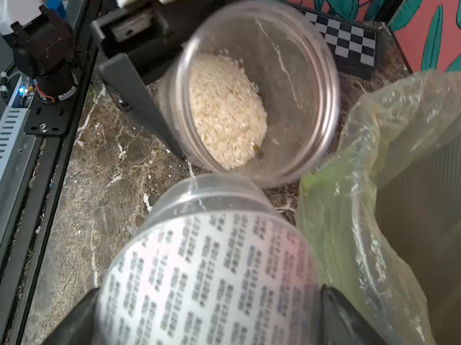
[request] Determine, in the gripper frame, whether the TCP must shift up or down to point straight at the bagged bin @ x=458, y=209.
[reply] down
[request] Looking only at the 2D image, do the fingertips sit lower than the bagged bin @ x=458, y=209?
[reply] yes
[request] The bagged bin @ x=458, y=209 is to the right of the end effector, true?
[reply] yes
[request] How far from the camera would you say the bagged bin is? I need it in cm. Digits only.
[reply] 31.0
